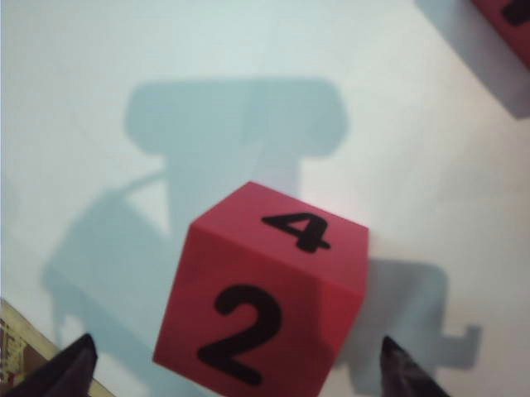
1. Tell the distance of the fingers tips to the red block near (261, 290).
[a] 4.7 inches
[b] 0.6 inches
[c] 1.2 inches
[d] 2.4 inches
b
